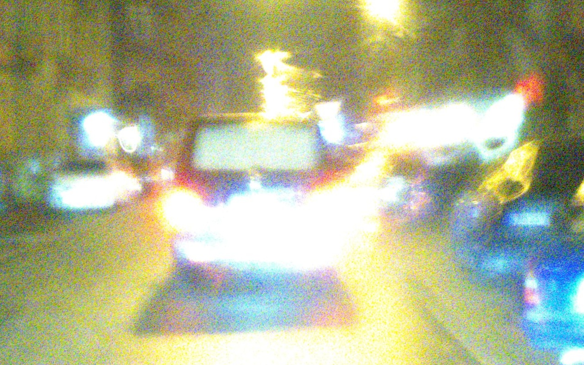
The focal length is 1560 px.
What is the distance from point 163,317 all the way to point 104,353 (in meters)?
2.74

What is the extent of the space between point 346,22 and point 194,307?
161 feet

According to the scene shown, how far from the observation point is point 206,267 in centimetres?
1685

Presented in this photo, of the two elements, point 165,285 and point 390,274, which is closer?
point 165,285

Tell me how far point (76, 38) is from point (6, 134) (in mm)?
21880

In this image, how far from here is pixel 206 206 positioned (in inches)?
665

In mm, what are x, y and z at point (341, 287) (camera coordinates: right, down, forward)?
(540, 1149, 17070)

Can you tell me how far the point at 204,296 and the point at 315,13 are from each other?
4894 centimetres

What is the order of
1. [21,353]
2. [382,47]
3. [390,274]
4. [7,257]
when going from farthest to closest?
[382,47] > [7,257] > [390,274] > [21,353]

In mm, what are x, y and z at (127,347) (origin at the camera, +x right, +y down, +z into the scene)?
(-1246, 1243, 11808)

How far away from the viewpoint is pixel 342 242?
16.9 metres

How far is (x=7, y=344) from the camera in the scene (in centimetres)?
1235

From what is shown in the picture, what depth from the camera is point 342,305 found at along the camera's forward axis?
16.3m

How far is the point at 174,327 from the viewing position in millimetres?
14084

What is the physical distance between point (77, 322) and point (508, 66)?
133ft

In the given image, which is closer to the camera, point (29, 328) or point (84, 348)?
point (84, 348)

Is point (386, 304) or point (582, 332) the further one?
point (386, 304)

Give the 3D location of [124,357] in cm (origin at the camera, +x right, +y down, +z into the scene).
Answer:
(-121, 126, 1129)

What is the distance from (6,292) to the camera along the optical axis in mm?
16683

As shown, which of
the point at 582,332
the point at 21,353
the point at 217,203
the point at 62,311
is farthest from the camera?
the point at 217,203

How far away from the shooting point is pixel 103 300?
15.8m

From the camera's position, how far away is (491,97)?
63485mm

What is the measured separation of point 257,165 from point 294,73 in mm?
48347
